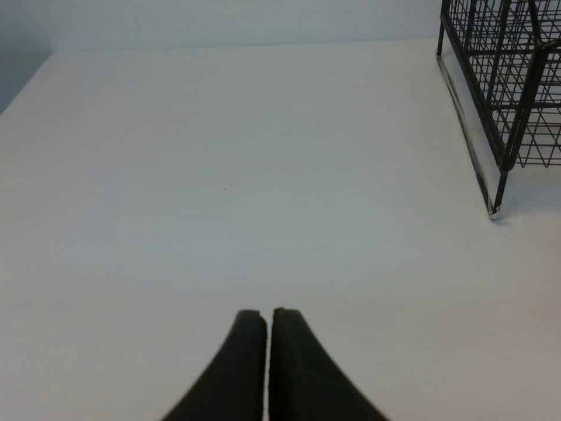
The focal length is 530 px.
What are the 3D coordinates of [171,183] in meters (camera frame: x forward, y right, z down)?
(0.392, -0.082, -0.020)

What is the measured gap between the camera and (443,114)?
0.449 meters

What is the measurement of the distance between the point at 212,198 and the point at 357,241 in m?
0.109

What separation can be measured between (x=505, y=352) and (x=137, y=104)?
369 millimetres

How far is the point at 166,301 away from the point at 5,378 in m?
0.091

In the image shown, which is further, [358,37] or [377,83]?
[358,37]

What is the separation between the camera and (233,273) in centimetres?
31.9

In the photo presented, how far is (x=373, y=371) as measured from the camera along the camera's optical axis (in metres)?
0.265

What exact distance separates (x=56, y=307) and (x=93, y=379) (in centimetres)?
5.9

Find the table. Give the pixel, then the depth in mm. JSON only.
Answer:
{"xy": [174, 176], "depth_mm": 399}

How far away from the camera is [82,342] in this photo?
284 mm

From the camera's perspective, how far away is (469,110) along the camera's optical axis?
44.7 centimetres

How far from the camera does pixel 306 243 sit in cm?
33.7

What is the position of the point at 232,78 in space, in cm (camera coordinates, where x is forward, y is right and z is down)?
(52.1, -4.7, -13.1)

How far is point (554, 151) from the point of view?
0.402 m

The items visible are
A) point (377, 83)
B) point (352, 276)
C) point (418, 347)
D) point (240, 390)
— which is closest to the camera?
point (240, 390)

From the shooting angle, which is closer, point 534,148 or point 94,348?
point 94,348

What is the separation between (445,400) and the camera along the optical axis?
252 millimetres
